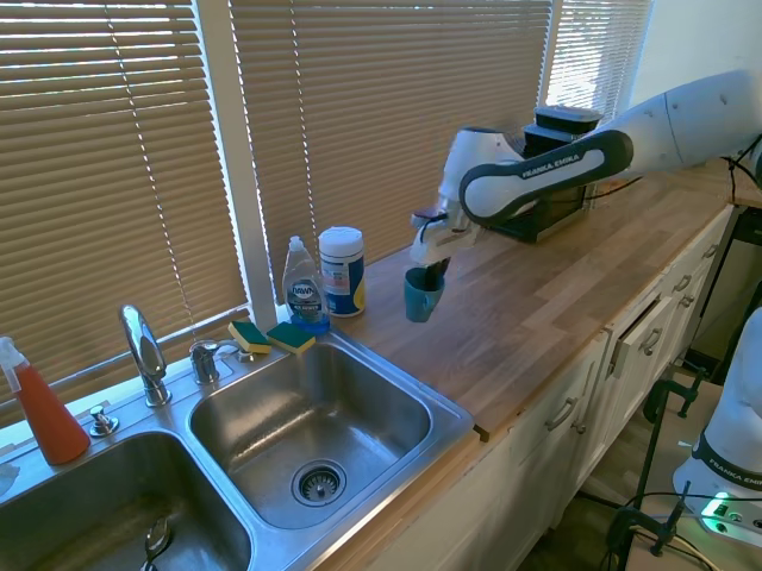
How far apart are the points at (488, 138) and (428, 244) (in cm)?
21.3
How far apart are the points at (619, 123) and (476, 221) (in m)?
0.25
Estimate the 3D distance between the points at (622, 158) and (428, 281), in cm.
45.4
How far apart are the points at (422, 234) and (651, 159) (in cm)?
38.0
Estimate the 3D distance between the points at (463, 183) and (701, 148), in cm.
32.8
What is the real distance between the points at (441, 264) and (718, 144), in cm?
49.8
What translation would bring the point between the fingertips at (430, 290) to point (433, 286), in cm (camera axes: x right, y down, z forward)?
0.5, -1.0, -2.3
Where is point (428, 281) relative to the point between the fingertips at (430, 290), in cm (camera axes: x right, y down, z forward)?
-0.7, -2.0, -1.7
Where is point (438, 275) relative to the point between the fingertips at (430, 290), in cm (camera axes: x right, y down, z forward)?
1.4, -3.3, -3.5
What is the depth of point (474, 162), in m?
0.85
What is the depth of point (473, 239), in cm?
102.9
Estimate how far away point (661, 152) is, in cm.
66.3
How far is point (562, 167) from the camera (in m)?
0.70
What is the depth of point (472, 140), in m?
0.84
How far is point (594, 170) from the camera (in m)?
0.68
